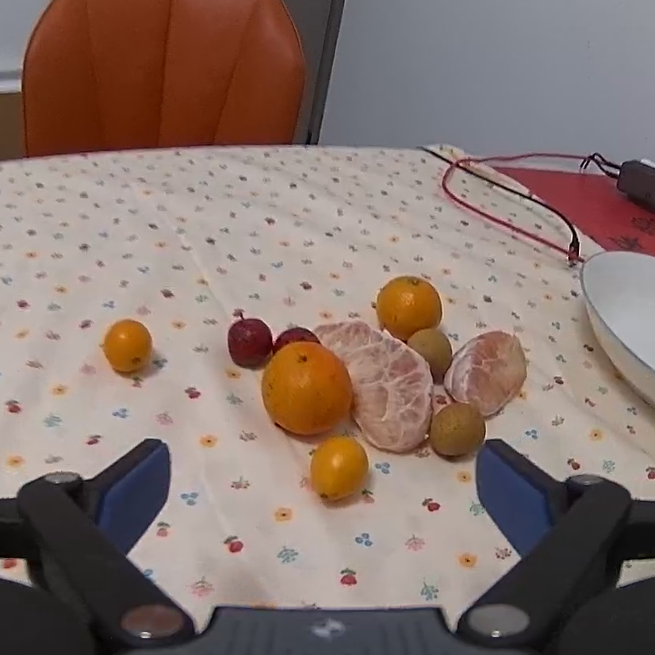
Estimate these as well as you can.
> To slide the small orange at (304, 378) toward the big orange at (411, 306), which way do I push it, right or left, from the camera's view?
right
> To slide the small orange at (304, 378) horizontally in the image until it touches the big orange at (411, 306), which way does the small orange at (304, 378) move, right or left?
right
